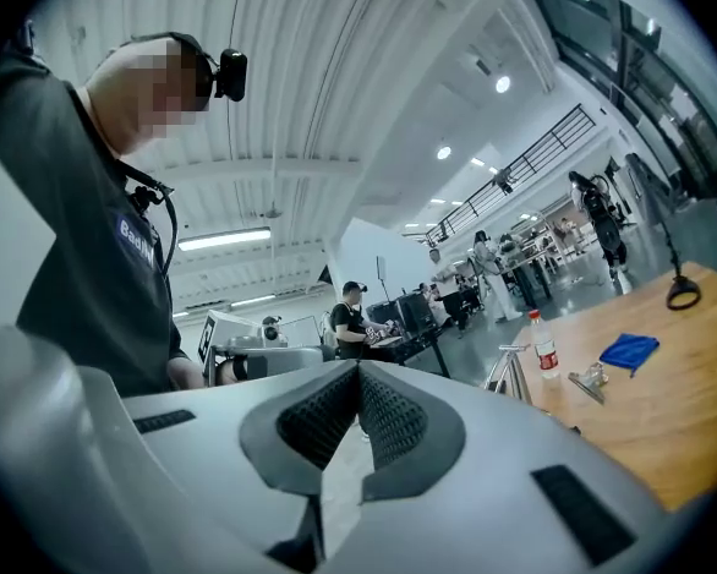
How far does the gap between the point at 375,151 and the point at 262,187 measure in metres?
1.368

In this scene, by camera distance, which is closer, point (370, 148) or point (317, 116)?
point (317, 116)

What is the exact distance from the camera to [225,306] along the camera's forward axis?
419.1 centimetres

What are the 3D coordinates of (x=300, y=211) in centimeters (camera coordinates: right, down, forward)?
(-88.2, -113.6, 258.9)

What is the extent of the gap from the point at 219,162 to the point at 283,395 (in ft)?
7.130

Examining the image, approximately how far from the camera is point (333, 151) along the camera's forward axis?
1732 millimetres

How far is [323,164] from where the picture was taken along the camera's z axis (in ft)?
5.887

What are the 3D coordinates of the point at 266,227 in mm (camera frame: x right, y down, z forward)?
(-1244, -792, 2263)

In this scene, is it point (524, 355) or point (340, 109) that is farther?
point (340, 109)

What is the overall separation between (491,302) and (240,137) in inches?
154.49

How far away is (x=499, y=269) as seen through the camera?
2.421 metres

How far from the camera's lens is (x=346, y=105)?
1240 millimetres

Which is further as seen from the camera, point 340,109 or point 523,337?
point 340,109

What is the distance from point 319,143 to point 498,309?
3.430 m

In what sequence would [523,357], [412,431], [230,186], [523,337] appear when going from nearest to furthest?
1. [412,431]
2. [523,357]
3. [523,337]
4. [230,186]

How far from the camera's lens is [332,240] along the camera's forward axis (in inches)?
135.14

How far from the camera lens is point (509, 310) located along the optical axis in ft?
7.809

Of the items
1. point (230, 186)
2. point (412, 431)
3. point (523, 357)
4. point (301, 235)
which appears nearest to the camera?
point (412, 431)

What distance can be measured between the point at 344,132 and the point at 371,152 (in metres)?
0.360

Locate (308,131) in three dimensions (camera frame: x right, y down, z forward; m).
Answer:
(-0.486, -1.477, 1.404)

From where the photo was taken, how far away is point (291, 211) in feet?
8.282

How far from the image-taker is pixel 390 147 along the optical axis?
163.5 centimetres

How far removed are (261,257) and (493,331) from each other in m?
4.224
